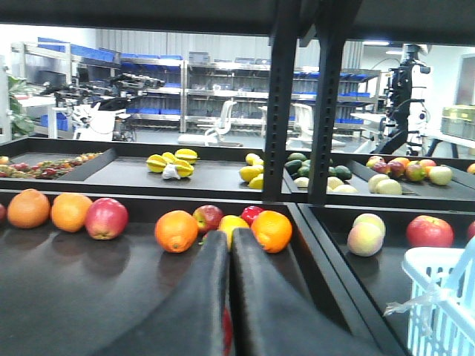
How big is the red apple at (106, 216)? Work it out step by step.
Actual size ~ 9.2 cm
Opposite edges: (106, 198), (106, 239)
Size in pixels = 239 - 198 = 41 px
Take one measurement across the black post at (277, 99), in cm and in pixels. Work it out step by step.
Actual size ~ 5.3 cm
Opposite edges: (269, 99), (289, 101)
Size in pixels = sqrt((289 - 269)**2 + (101 - 99)**2) = 20 px
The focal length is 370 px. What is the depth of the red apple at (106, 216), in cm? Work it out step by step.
Depth = focal length * actual size / size in pixels = 370 * 9.2 / 41 = 83.0 cm
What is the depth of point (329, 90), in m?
0.927
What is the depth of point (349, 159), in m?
1.738
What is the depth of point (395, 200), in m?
1.068
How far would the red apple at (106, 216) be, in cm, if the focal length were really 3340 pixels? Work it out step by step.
Depth = focal length * actual size / size in pixels = 3340 * 9.2 / 41 = 749.5 cm
